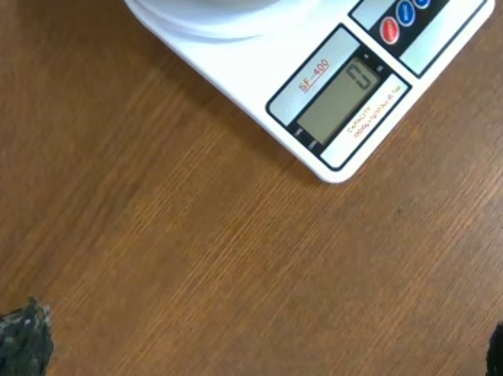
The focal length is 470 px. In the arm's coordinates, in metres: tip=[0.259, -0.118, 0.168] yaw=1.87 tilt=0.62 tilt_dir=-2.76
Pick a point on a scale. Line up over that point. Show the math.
Scale: pixel (326, 77)
Where the gripper would land: (290, 283)
Error right in the image ~ 0.019 m
Error up in the image ~ 0.117 m
Image right, in the arm's axes = (cos(yaw), sin(yaw)) = (cos(1.87), sin(1.87)) = (-0.295, 0.956)
Image up, in the arm's axes = (-sin(yaw), cos(yaw)) = (-0.956, -0.295)
Move = error right * image right + error up * image up = 0.019 * (-0.295, 0.956) + 0.117 * (-0.956, -0.295) = (-0.117, -0.016) m
Target = tip + move = (0.259, -0.118) + (-0.117, -0.016) = (0.142, -0.134) m
Distance to move = sqrt((-0.117)**2 + (-0.016)**2) = 0.118 m
Lined up before moving (within 0.02 m)? 0.118 >= 0.02, so no
